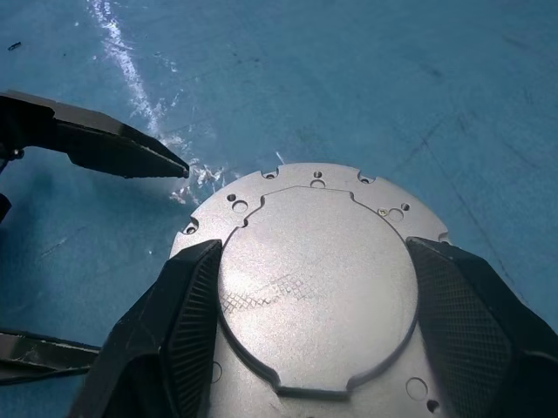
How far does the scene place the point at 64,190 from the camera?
16.9cm

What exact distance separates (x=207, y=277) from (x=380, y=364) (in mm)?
48

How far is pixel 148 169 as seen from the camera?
153 mm

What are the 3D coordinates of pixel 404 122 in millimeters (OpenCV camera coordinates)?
(70, -48, 185)

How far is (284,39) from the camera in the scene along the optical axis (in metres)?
0.226

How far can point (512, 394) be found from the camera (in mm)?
61

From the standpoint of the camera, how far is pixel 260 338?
0.087 m

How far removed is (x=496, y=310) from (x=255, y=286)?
5.7 centimetres

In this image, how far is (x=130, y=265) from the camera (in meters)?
0.148

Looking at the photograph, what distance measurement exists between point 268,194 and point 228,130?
0.085 metres

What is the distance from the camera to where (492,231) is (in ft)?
0.492

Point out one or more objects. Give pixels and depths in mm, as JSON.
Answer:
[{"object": "grey lid", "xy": [314, 278], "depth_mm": 96}]

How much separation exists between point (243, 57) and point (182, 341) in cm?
19.4

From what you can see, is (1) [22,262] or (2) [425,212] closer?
(2) [425,212]

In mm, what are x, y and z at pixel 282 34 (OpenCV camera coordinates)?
(5, -118, 229)

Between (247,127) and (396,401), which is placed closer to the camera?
(396,401)

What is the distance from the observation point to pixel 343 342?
0.086 metres

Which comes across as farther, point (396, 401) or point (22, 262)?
point (22, 262)
